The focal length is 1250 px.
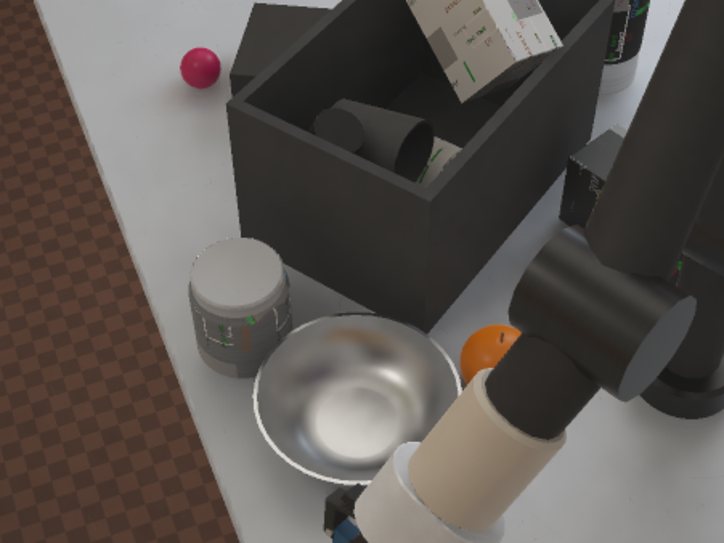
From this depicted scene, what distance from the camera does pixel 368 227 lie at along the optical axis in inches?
40.25

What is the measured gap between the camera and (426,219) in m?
0.970

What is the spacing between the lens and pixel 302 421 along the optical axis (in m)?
1.021

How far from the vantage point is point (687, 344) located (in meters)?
0.984

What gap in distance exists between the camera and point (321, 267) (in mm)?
1104

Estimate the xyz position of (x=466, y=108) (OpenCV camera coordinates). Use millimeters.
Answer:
(105, -165, 1268)

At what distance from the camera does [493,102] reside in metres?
1.271

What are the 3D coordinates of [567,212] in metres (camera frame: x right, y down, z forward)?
(0.187, -0.054, 1.156)

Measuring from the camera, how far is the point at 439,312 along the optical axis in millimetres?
1086

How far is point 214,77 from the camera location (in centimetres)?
127.7

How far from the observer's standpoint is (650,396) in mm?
1025

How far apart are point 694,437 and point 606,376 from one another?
0.433m

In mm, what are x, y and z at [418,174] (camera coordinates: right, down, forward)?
(50, -86, 1112)
